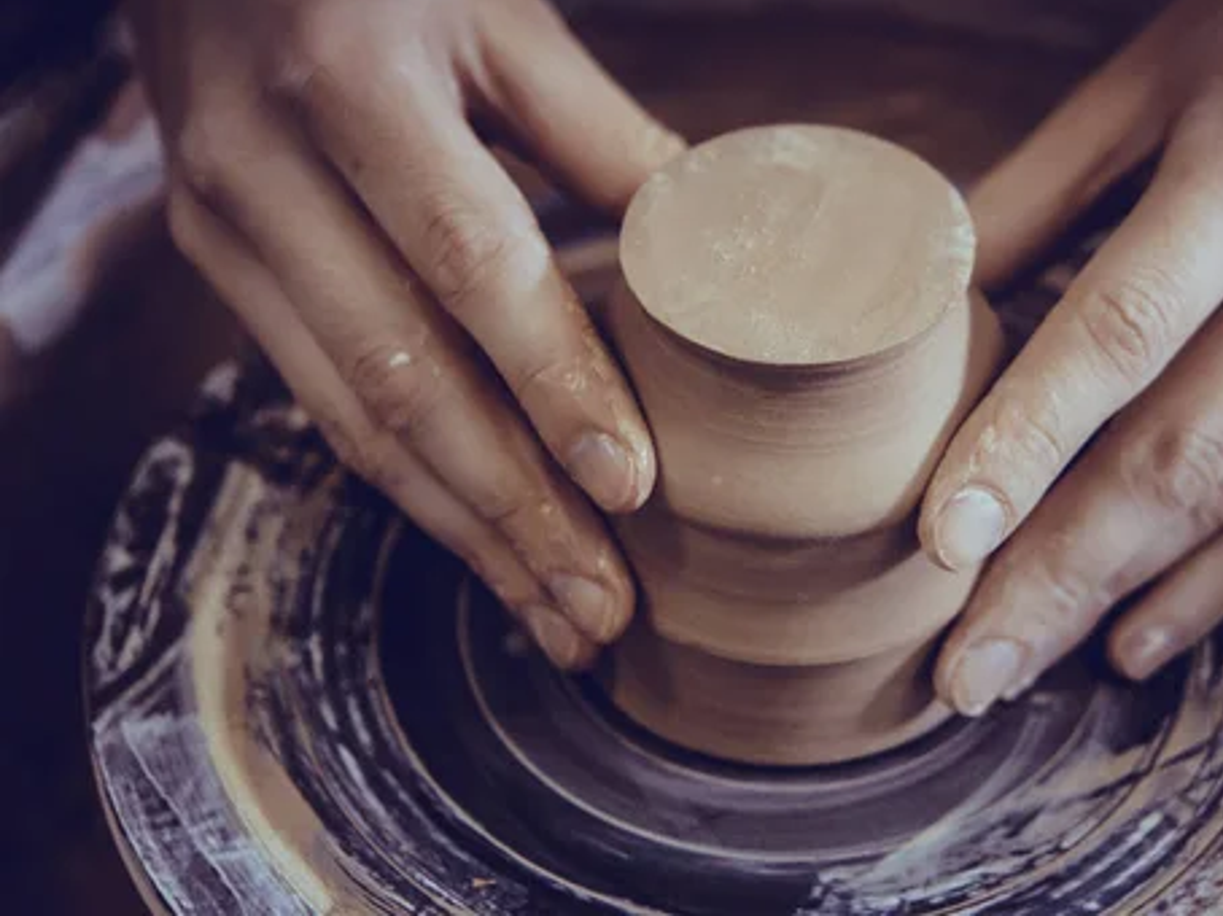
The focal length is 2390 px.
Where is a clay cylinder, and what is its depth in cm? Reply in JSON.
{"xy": [793, 440], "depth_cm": 40.0}
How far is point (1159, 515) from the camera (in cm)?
43.2
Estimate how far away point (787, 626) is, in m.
0.420
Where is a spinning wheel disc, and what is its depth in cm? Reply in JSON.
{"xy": [572, 806], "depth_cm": 44.6}
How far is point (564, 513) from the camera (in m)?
0.426
